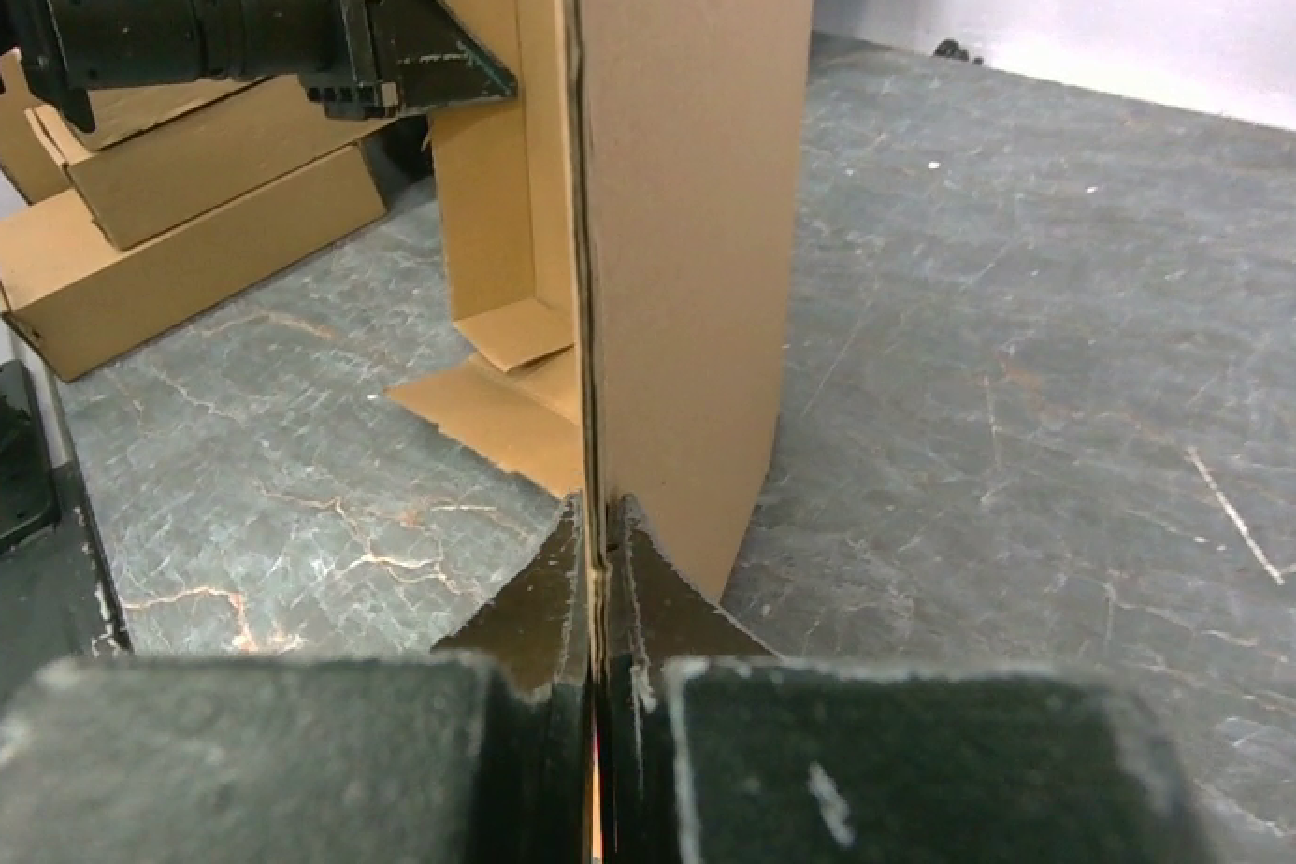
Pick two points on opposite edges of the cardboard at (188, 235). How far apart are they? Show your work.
True size ~ 25.8 cm
Endpoints: (5, 313), (363, 161)
Apparent size = sqrt((363 - 5)**2 + (313 - 161)**2) = 389 px
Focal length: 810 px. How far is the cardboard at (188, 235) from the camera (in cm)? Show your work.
Depth = focal length * true size / apparent size = 810 * 25.8 / 389 = 53.7 cm
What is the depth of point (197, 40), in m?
0.319
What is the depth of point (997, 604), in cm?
30.9
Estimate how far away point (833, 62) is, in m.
0.696
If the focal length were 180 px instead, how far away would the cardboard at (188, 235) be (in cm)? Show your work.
Depth = focal length * true size / apparent size = 180 * 25.8 / 389 = 11.9 cm
